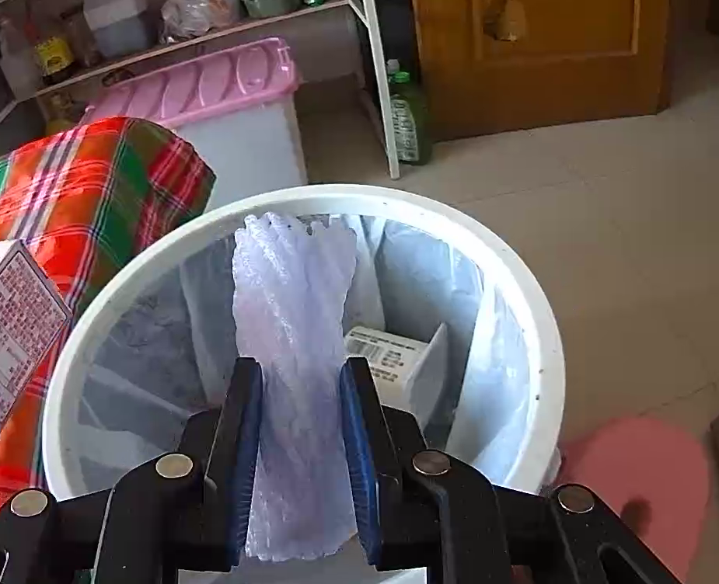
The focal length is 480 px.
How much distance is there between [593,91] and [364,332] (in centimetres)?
120.9

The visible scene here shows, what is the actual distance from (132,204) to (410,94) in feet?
2.62

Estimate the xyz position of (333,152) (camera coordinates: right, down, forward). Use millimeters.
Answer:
(-66, -369, 1232)

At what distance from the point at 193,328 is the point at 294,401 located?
201 mm

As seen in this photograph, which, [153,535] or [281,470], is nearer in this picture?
[153,535]

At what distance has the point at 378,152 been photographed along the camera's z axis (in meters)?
1.21

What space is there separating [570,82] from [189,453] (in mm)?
1332

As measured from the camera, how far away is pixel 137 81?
104.6 cm

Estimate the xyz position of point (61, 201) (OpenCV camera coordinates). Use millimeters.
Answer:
(-240, -71, 329)

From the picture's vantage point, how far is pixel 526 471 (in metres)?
0.15

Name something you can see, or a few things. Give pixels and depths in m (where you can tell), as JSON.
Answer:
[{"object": "pink stool", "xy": [642, 479], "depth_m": 0.439}, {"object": "translucent foam net sleeve", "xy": [296, 322]}, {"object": "white box", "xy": [389, 355], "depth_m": 0.283}]

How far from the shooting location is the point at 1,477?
169mm

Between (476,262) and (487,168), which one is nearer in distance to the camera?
(476,262)

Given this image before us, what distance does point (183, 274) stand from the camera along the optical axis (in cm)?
27.7

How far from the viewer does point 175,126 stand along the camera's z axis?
0.85 metres

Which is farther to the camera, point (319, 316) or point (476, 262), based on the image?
point (476, 262)

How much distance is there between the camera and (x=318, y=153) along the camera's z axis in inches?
48.83

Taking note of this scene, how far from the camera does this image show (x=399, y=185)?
1113mm
